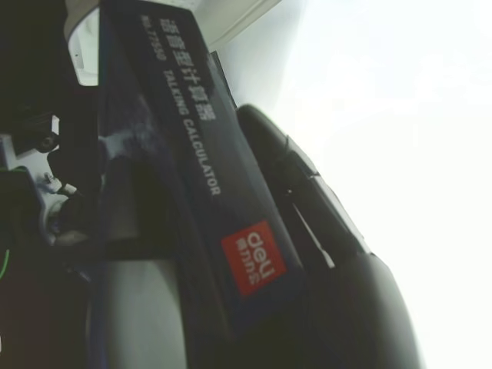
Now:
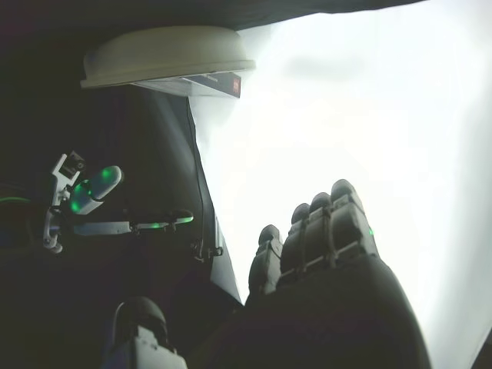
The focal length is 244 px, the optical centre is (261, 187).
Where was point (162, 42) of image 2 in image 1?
out of view
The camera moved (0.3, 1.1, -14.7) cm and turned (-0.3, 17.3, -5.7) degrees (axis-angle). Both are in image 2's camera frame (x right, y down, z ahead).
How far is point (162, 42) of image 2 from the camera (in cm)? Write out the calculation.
Match in image 1: out of view, so can't triangulate
Depth by eye ≈ 24.0 cm
